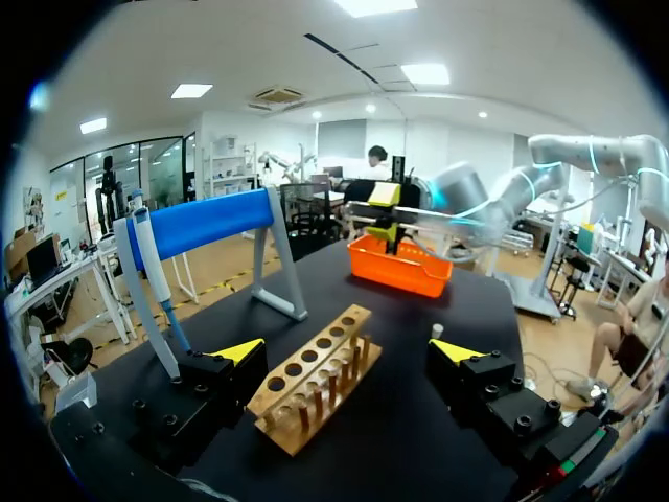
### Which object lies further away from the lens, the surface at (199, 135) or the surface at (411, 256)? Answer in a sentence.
Between the surface at (199, 135) and the surface at (411, 256), the more distant from the lens is the surface at (199, 135).

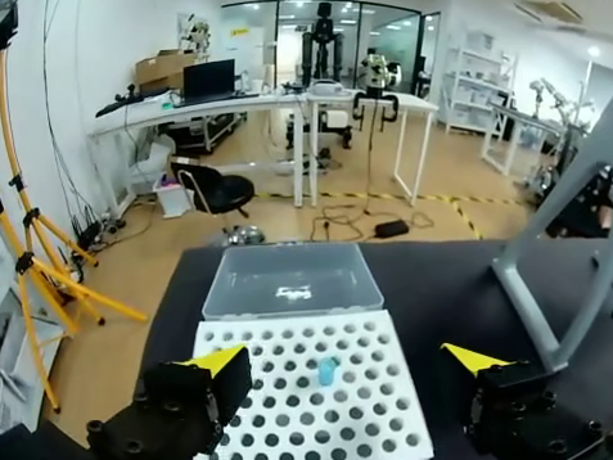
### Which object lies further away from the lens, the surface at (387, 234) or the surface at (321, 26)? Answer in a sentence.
Between the surface at (387, 234) and the surface at (321, 26), the more distant from the lens is the surface at (321, 26).

